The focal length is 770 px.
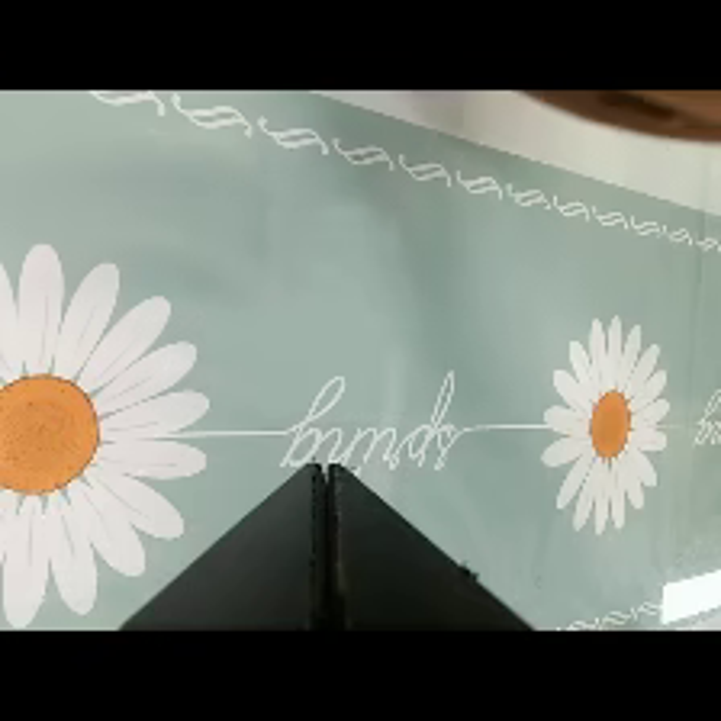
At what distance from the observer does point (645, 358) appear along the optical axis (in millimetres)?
450

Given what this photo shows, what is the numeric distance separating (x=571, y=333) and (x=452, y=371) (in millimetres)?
89

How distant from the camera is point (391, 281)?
1.091 ft

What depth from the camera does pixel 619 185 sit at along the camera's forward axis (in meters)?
0.427

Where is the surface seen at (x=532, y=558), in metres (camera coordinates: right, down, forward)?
(0.101, 0.096, 0.398)

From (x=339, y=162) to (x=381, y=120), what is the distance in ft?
0.097

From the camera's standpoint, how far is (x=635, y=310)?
1.448ft

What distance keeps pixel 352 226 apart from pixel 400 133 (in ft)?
0.161

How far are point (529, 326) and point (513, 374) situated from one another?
0.087 feet

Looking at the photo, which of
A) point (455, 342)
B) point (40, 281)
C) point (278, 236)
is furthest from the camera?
point (455, 342)

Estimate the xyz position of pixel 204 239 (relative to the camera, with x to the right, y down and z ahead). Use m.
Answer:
(-0.048, -0.048, 0.279)

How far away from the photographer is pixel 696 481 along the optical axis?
0.493 m

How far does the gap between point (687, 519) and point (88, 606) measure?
1.249 ft

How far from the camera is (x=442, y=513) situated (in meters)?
0.358

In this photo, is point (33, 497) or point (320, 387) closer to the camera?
point (33, 497)

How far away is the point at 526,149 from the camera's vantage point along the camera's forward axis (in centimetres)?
37.9

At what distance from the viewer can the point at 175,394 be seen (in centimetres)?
27.6

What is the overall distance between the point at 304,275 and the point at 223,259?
0.036 meters

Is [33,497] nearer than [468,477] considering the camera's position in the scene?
Yes

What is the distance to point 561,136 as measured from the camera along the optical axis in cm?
39.4

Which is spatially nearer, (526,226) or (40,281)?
(40,281)

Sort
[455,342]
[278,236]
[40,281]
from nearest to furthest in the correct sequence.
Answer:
[40,281]
[278,236]
[455,342]

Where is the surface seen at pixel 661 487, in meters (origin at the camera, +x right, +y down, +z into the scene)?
(0.197, 0.069, 0.468)
